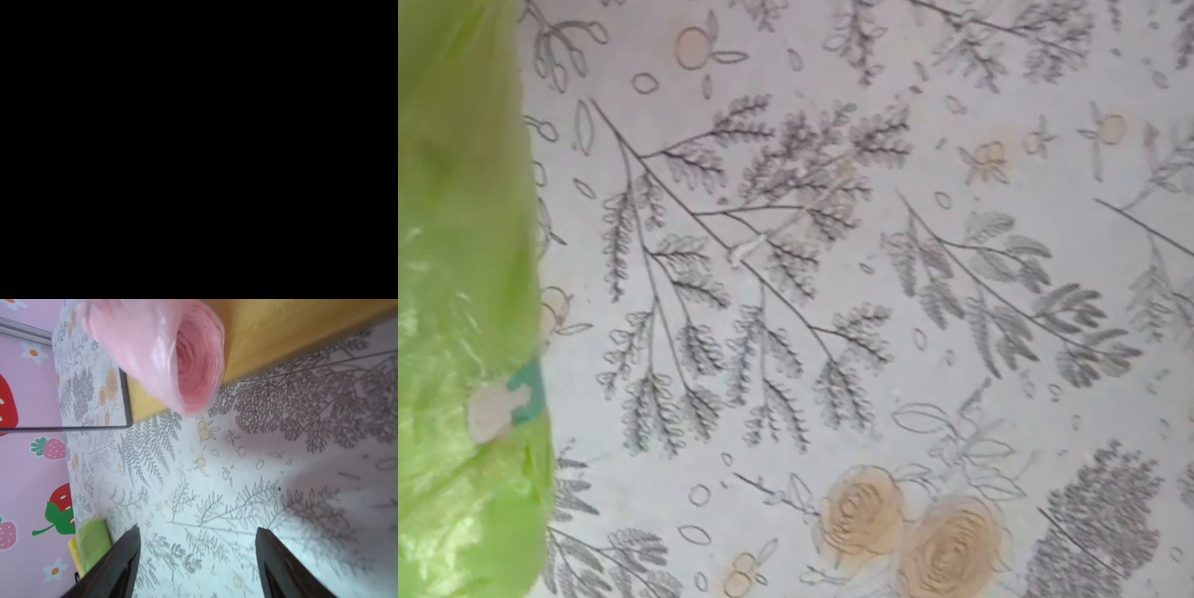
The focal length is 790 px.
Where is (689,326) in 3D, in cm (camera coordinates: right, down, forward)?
(-2.7, 0.7, 20.3)

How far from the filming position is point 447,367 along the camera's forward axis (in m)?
0.12

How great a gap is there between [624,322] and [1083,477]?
172mm

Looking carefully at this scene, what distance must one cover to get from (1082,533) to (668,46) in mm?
212

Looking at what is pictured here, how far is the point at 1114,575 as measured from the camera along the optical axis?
1.079 ft

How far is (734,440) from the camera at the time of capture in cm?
22.2

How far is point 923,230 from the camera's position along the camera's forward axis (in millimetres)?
237

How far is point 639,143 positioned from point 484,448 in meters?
0.08

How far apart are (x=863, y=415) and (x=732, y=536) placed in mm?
48

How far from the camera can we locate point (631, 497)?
0.684ft

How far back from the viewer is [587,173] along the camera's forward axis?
0.573 ft

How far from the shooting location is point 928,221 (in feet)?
0.78

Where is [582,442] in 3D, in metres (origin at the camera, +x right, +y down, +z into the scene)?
(-0.052, 0.034, 0.195)

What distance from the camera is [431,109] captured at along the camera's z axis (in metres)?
0.11

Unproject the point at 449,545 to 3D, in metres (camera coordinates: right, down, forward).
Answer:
(-0.058, 0.041, 0.129)

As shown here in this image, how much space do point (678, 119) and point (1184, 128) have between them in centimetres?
15.9

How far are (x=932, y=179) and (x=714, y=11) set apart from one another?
0.254 ft

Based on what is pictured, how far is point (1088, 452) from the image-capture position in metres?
0.30
